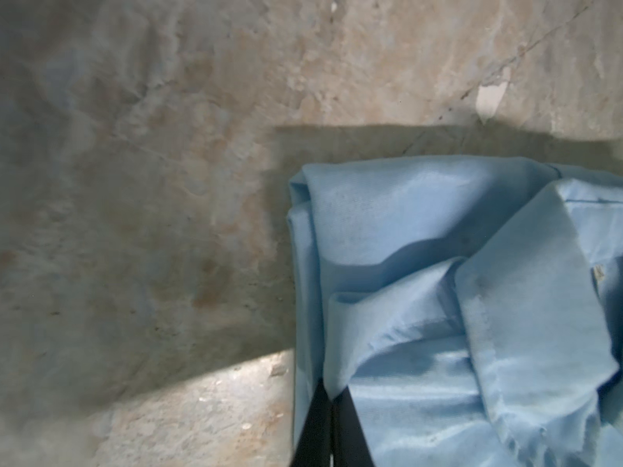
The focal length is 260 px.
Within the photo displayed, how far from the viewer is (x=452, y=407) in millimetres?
100

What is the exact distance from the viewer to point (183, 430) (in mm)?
99

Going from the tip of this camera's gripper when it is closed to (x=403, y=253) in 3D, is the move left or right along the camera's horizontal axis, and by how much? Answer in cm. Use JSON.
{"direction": "right", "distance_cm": 3.0}

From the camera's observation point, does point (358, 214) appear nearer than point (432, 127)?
Yes

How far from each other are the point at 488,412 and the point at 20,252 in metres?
0.162

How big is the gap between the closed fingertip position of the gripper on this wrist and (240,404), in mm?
37

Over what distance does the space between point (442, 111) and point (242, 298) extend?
10.7cm

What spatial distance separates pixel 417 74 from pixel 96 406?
157 mm

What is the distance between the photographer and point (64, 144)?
0.072 metres

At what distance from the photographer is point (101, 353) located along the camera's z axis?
0.085m

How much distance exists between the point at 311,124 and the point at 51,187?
7.4cm

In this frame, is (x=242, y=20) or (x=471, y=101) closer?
(x=242, y=20)

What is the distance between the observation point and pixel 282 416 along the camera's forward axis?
113 mm

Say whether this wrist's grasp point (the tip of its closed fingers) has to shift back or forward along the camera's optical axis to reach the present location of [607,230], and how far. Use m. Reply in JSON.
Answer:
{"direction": "forward", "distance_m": 0.026}

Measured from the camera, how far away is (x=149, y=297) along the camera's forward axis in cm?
8.6

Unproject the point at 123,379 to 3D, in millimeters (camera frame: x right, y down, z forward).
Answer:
(-61, 45, 89)

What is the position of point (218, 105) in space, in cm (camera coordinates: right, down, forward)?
(-2.8, -3.6, 8.1)

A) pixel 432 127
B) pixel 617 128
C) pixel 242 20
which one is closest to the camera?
pixel 242 20

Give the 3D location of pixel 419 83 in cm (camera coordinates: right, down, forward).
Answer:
(4.3, -5.5, 10.2)

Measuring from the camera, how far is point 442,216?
97 mm

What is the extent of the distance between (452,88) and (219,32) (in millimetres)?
91

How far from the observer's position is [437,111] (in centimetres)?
10.7

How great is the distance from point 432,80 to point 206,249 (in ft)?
0.344

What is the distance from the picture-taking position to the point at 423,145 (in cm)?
10.8

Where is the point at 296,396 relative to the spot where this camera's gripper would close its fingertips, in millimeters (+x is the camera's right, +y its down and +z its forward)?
(-11, 12, 17)

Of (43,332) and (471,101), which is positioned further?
(471,101)

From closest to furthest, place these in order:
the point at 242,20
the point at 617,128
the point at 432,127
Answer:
1. the point at 242,20
2. the point at 432,127
3. the point at 617,128
